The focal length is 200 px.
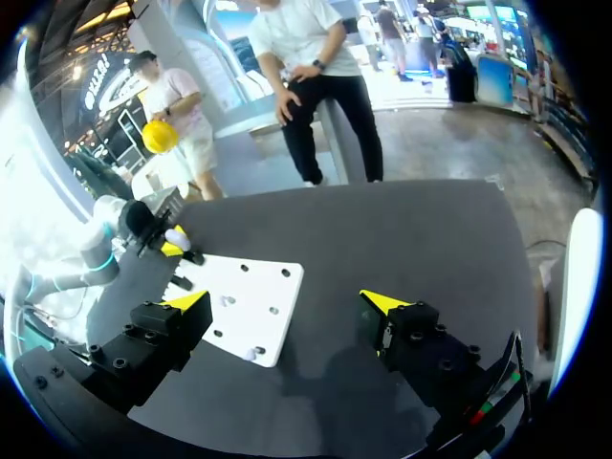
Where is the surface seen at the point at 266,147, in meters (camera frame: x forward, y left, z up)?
(2.365, 0.340, 0.941)

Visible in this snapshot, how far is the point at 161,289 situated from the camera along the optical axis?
386mm

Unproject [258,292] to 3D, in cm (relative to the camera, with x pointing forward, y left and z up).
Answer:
(29.6, 5.4, -10.5)

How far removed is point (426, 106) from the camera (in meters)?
1.90

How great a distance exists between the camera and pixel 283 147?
2193 mm

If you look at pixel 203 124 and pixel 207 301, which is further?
pixel 203 124

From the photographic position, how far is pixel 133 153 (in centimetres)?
358.7

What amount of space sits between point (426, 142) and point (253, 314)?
1896 millimetres

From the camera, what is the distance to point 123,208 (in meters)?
0.33

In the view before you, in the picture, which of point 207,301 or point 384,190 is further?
point 384,190

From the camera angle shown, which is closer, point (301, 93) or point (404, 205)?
point (404, 205)

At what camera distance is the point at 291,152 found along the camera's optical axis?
95.3 cm

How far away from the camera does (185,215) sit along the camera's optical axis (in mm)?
558

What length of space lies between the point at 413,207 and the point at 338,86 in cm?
83.6

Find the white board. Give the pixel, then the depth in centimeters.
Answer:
[250, 304], 28.6 centimeters

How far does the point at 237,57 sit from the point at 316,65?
113.31 inches

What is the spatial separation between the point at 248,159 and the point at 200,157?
3.390 ft

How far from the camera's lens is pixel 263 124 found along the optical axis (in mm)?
1073
